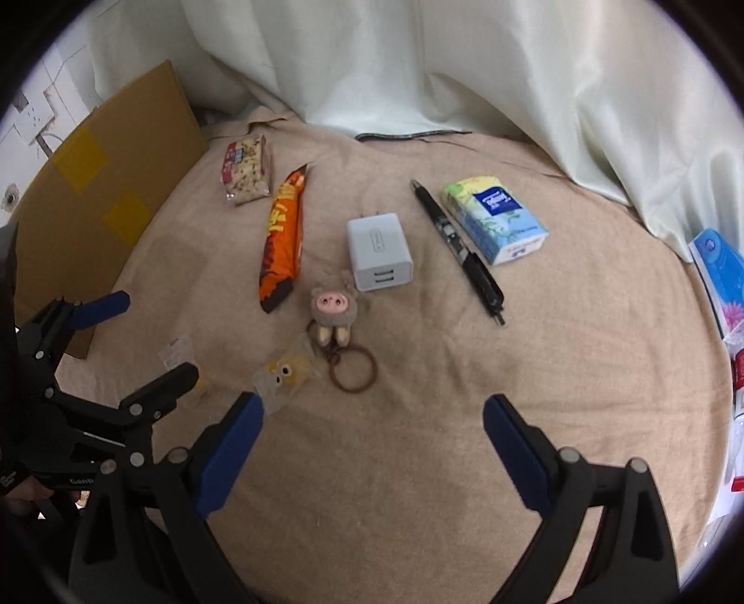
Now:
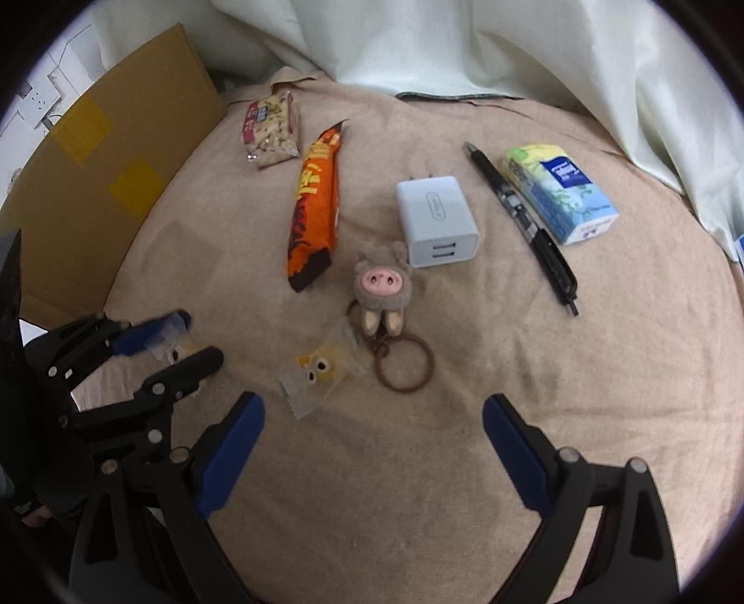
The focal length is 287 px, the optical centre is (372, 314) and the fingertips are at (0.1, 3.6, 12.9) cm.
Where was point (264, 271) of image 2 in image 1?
[241, 296]
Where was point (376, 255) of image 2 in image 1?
[328, 282]
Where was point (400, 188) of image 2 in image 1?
[349, 226]
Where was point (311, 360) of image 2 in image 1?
[278, 366]
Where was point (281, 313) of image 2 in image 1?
[254, 331]
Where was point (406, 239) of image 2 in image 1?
[352, 268]
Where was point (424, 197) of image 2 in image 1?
[368, 233]
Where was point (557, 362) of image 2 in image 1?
[485, 364]
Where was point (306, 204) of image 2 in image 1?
[274, 240]
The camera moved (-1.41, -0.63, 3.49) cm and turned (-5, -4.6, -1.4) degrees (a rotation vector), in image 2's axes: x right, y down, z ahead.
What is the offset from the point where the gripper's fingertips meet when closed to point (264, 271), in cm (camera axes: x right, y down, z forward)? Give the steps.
Same point in image 1: (241, 296)
Lens distortion: small
With the camera's turn undone = (241, 296) rotated by (5, 4.6, 1.4) degrees = (268, 269)
Parallax in x = 268 - 264 = 4 px, too small to triangulate
Estimated depth: about 16.9 cm
Right of the camera: about -6.7 cm
Down from the camera: about -2.7 cm
Offset = (right, down, depth) - fingertips = (-6.7, -2.7, 16.9) - (0.1, 3.6, 12.9) = (-6.8, -6.3, 4.0) cm
Between the fingers? no
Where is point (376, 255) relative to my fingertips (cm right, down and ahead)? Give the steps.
Same point in image 1: (328, 282)
Lens distortion: small
With the camera's turn undone = (328, 282) rotated by (5, 4.6, 1.4) degrees = (352, 256)
Parallax in x = 352 - 376 = -24 px
Pixels from centre = 352 - 372 = -20 px
Depth = (focal length * move right - pixels from centre * move ahead) / parallax = (287 * (-1.41) - (-20) * 3.49) / (-24) = (-404.67 - (-69.8)) / (-24) = -334.87 / (-24) = 14.0 cm
Right of the camera = (x - centre x) * depth / focal length = (376 - 372) * 14.0 / 287 = 0.2 cm
Down from the camera = (y - centre y) * depth / focal length = (255 - 314) * 14.0 / 287 = -2.9 cm
Offset = (right, down, depth) - fingertips = (0.2, -2.9, 14.0) - (0.1, 3.6, 12.9) = (0.1, -6.5, 1.1) cm
Between the fingers? no
